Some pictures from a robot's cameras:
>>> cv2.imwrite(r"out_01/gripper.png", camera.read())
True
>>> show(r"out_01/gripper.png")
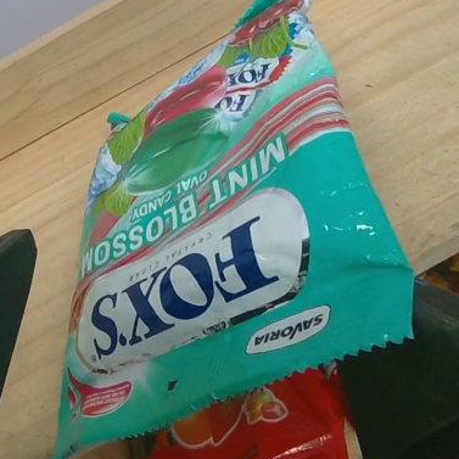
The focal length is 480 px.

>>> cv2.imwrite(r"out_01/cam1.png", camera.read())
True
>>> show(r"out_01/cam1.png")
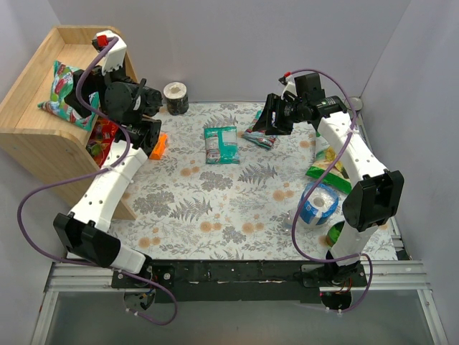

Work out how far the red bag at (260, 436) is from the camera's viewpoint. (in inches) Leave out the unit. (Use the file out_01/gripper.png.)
10.6
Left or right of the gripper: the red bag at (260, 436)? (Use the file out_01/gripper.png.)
right
